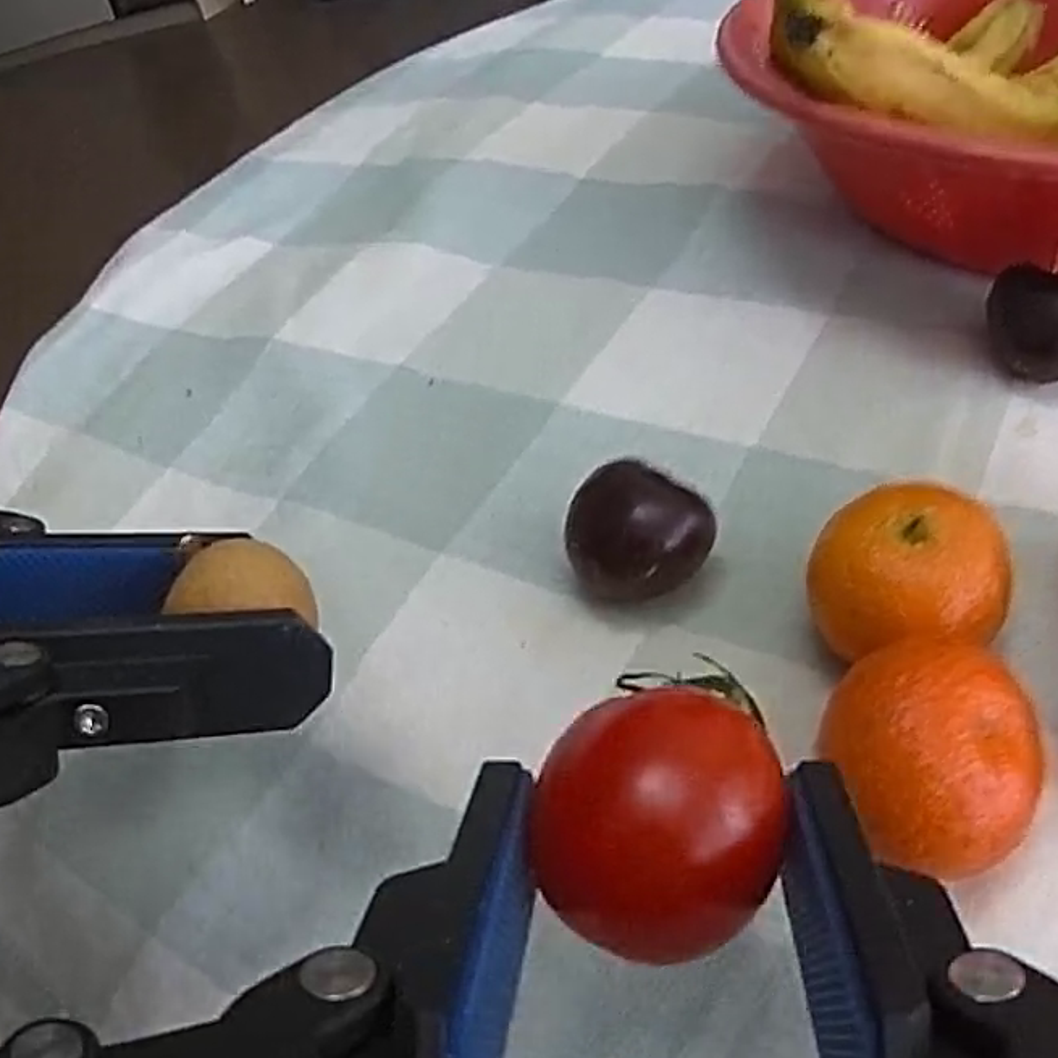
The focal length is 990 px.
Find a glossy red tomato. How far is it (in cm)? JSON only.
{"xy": [659, 821], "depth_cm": 10.0}
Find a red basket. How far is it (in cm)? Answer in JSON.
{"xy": [1039, 217], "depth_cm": 21.8}
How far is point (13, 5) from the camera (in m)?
2.825
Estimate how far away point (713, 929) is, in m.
0.104
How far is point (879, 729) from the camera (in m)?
0.144
